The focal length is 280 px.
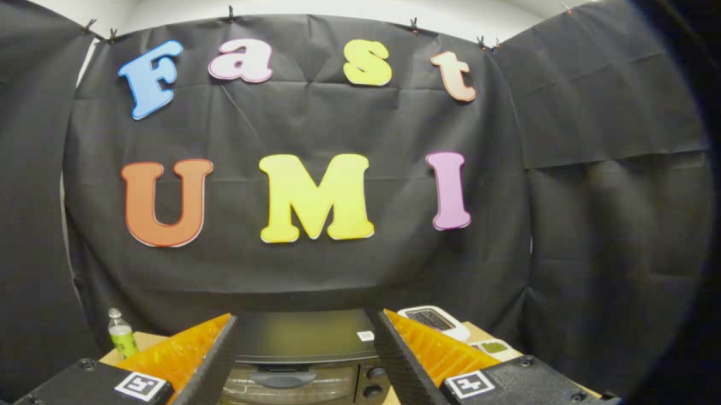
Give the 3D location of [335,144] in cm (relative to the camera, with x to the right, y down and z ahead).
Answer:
(-7.8, -22.2, 91.2)

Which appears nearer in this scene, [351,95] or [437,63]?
[351,95]

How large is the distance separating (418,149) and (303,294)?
68.1 cm

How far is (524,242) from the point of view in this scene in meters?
1.033

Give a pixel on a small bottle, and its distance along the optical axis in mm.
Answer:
(123, 333), 381 mm

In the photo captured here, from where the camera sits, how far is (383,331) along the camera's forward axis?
127 millimetres

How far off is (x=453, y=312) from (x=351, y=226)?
0.540 meters

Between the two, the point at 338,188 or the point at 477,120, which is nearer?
the point at 338,188

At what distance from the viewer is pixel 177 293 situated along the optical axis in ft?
2.150

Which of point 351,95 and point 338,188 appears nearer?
point 338,188

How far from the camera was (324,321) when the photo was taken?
1.771 ft

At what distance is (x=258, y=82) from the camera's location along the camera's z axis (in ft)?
2.797

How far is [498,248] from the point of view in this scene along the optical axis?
1003 millimetres

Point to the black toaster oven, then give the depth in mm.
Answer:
(301, 365), 366 mm

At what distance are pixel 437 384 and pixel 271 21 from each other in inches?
51.15

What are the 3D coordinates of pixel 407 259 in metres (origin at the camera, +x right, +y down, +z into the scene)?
(0.155, 0.206, 0.872)

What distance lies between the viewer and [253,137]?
82.7 centimetres

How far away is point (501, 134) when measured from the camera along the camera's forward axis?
1.080 meters

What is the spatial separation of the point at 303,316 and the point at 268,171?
50.3 cm
